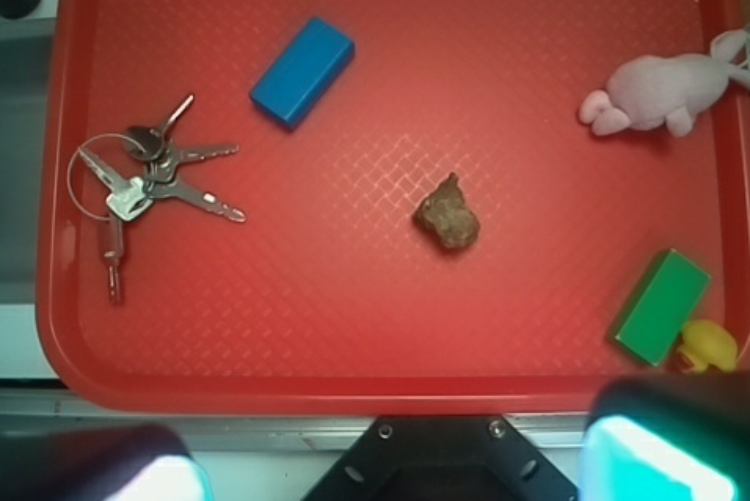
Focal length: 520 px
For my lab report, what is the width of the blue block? 32 mm
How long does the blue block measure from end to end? 63 mm
